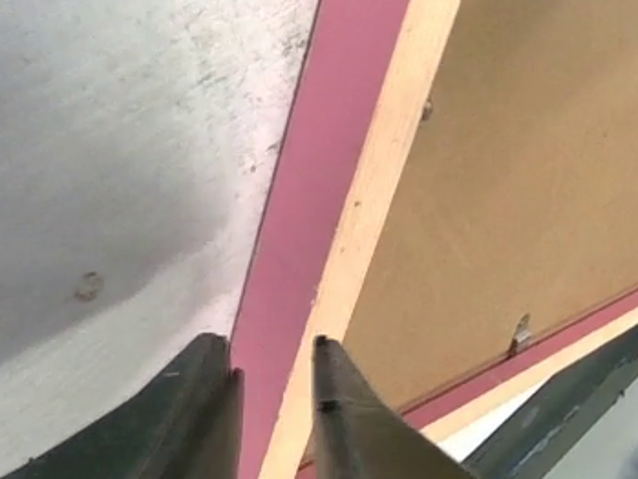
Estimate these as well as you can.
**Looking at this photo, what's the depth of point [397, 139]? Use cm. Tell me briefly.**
15.8 cm, roughly.

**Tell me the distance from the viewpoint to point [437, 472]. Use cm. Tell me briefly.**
Close to 8.3 cm.

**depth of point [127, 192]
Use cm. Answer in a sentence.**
I'd estimate 14.2 cm.

